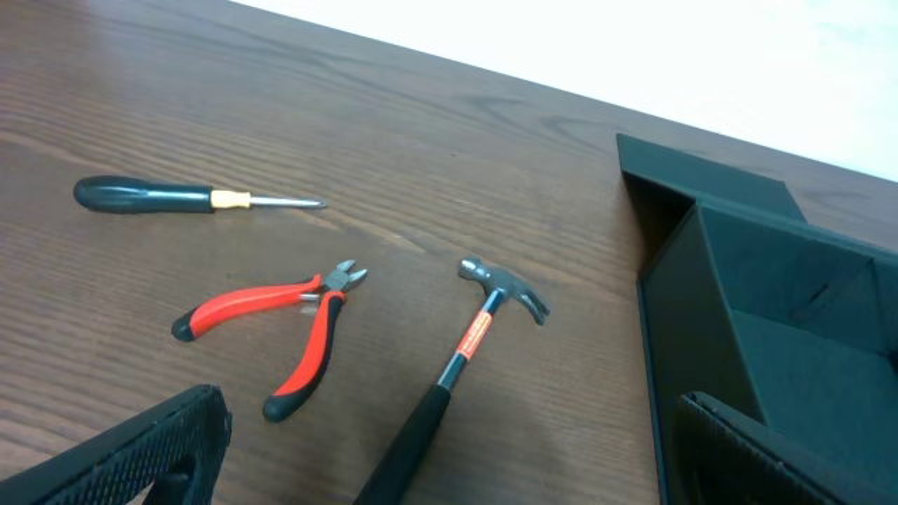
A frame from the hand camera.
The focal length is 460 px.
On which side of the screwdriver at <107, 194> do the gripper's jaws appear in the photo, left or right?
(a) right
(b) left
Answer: a
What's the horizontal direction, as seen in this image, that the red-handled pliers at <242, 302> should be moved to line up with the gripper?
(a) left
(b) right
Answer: b
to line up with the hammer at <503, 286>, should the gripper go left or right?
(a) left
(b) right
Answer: b
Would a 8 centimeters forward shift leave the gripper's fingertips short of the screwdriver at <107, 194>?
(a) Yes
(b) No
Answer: a
